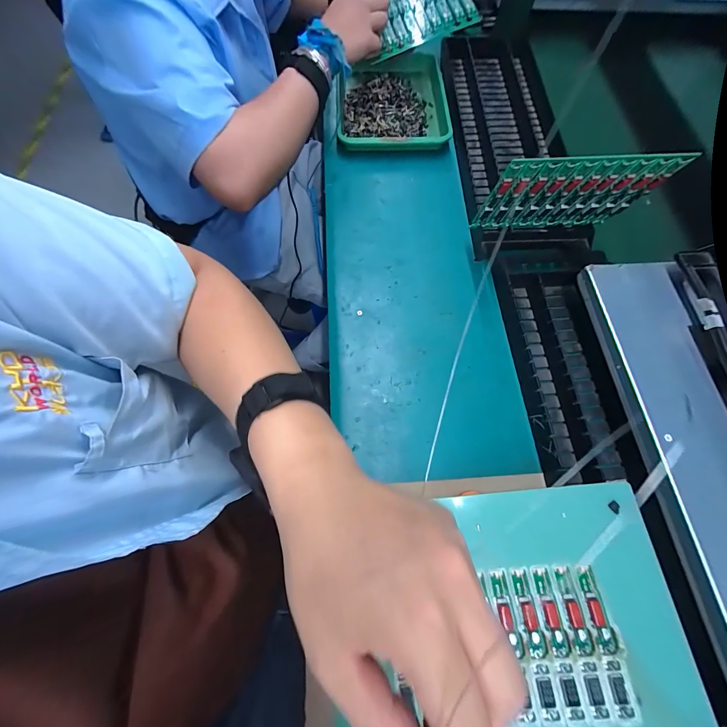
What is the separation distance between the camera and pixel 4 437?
14.6 cm

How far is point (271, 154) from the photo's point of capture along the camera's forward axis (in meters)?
0.379

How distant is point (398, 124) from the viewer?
0.483m

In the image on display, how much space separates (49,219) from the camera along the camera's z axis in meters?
0.188

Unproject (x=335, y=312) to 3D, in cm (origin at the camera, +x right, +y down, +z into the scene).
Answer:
(-3.4, -6.1, 38.7)

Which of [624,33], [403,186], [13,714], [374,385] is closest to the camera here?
[13,714]

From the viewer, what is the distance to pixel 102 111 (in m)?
0.472

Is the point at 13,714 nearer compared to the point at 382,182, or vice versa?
the point at 13,714

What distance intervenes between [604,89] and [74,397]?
3.300 ft

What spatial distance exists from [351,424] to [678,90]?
92.8cm

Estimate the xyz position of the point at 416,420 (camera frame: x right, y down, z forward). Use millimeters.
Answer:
(56, 60, 341)

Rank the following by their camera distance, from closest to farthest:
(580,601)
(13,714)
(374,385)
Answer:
(13,714)
(580,601)
(374,385)

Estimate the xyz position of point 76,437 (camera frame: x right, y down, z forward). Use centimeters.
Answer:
(-15.7, 4.0, 17.7)

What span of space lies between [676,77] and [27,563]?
1.089 m

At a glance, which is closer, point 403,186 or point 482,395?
point 482,395

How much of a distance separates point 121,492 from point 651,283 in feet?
1.667

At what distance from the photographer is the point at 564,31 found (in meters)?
0.577

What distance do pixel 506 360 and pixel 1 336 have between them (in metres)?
0.396

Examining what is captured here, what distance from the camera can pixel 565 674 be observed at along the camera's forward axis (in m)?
0.236

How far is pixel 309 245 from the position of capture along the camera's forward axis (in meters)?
0.660

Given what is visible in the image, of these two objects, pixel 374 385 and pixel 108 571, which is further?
pixel 374 385

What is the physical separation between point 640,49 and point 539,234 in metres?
0.556

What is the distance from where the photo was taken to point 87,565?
0.169 metres
